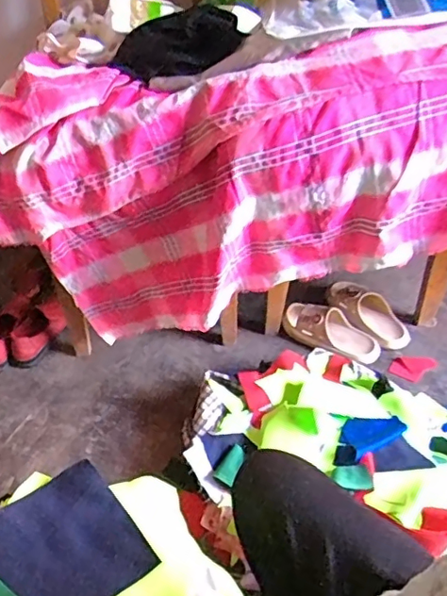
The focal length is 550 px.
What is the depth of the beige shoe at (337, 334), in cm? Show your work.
Edges: (282, 317), (381, 350)
True size across the view ≈ 23.6 cm
Apparent size = √((381 - 282)² + (350 - 317)²) = 104 px
Depth = focal length × true size / apparent size = 550 × 23.6 / 104 = 124.8 cm
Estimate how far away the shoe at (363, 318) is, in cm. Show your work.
Edges: (332, 284), (409, 343)
True size across the view ≈ 22.5 cm
Apparent size = √((409 - 332)² + (343 - 284)²) = 97 px
Depth = focal length × true size / apparent size = 550 × 22.5 / 97 = 127.6 cm
